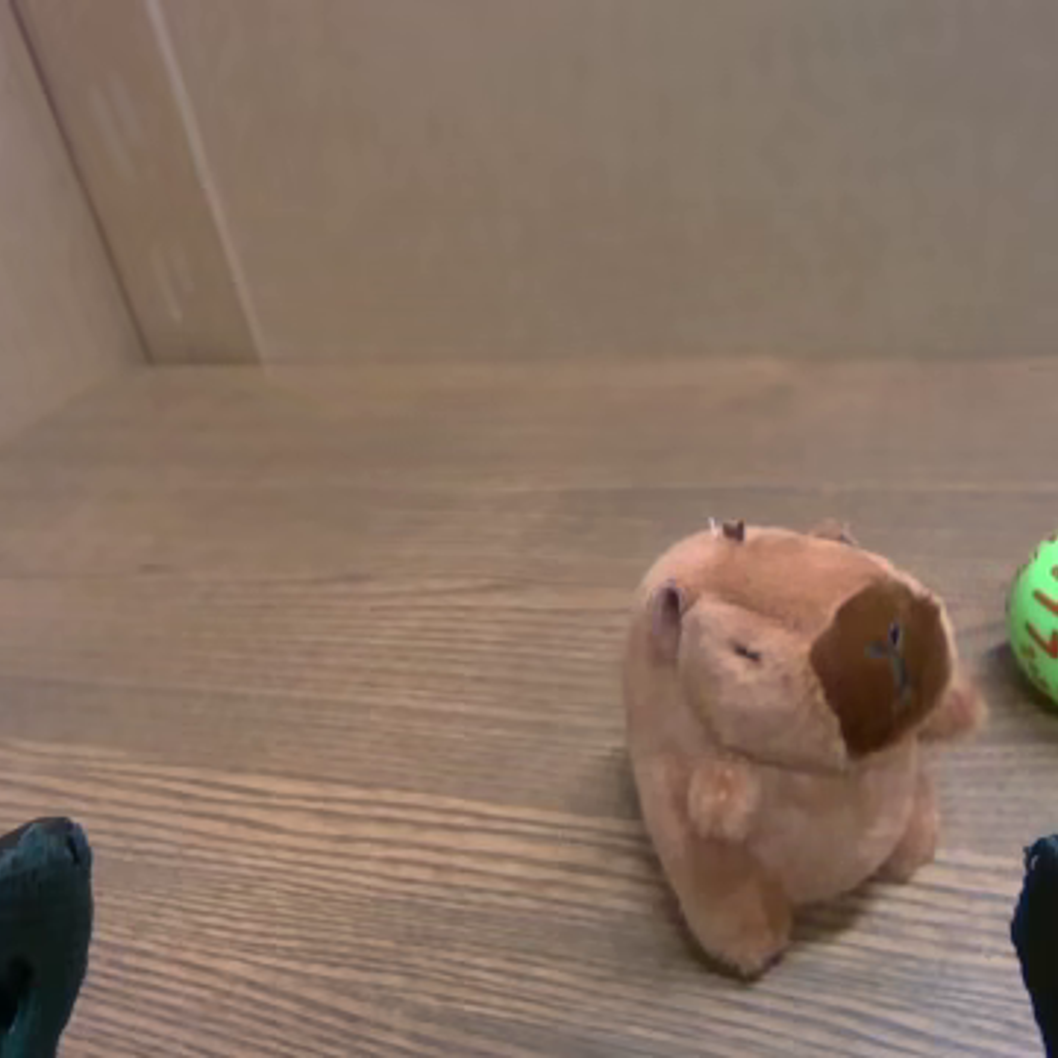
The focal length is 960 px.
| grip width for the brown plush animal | 8.8 cm |
